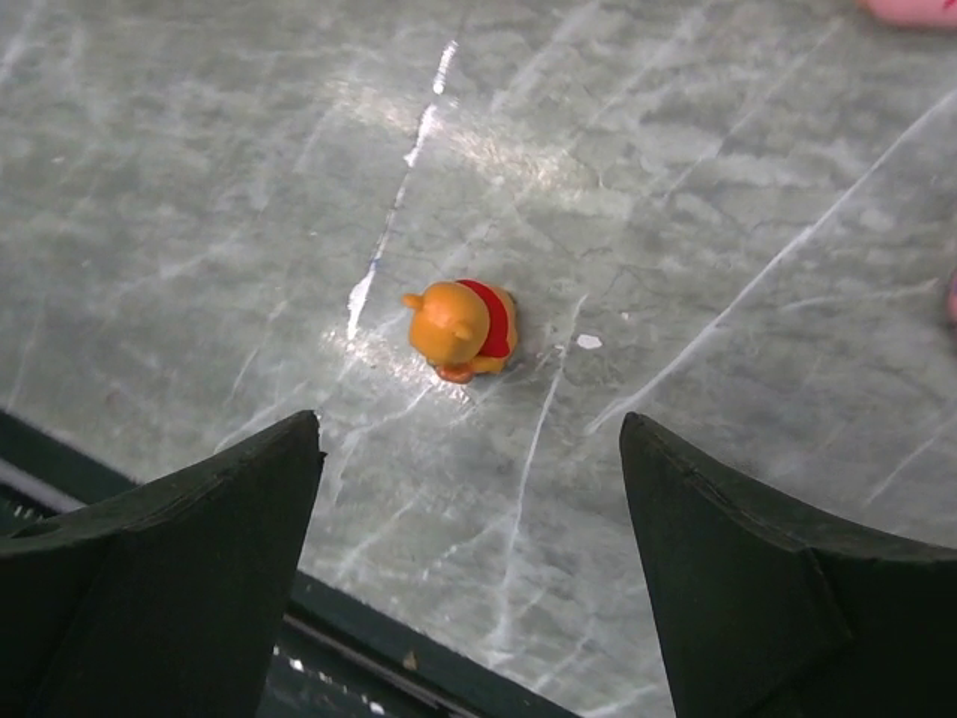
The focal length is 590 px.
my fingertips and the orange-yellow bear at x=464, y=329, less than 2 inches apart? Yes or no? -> Yes.
